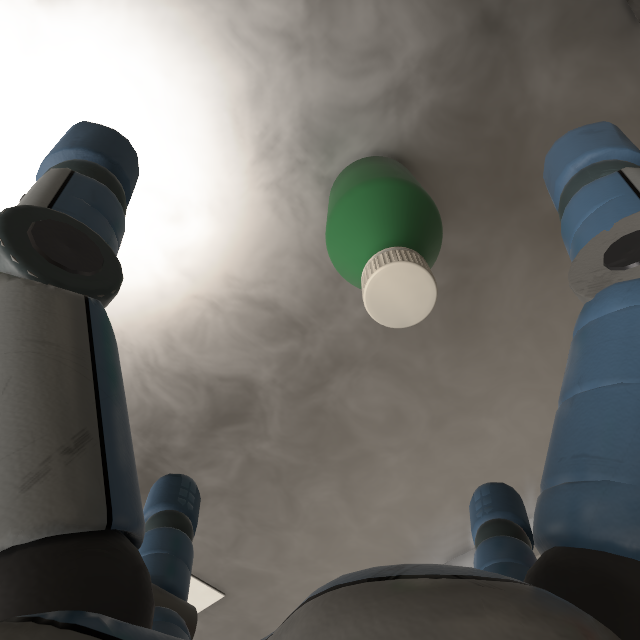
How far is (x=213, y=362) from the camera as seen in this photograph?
1.397ft

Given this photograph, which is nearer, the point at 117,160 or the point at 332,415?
the point at 117,160

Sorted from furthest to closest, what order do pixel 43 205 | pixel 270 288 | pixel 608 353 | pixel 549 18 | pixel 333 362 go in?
pixel 333 362 → pixel 270 288 → pixel 549 18 → pixel 43 205 → pixel 608 353

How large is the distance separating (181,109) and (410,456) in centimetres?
38.7

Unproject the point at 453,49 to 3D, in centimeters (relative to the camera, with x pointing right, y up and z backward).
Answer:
(9.0, 18.3, -30.0)

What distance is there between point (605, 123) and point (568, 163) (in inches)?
0.75

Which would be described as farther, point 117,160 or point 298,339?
point 298,339

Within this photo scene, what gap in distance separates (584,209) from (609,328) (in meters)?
0.037

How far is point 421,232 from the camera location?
8.92 inches

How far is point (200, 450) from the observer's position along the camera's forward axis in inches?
18.87

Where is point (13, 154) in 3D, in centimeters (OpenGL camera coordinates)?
(-23.8, 12.8, -34.4)

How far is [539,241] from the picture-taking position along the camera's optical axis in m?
0.358

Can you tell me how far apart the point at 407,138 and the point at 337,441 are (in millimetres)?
299

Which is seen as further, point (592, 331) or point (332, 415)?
point (332, 415)

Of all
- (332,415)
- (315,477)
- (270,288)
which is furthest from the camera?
(315,477)

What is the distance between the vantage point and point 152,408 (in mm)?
455

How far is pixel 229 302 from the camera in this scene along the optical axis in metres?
0.395

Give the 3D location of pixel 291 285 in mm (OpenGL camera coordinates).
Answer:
(-25, 30, -385)

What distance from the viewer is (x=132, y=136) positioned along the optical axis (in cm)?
33.4

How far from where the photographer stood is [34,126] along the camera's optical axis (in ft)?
1.096

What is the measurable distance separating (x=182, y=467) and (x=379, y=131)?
1.302ft

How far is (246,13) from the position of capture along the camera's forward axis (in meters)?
0.296

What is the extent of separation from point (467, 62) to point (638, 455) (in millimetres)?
324
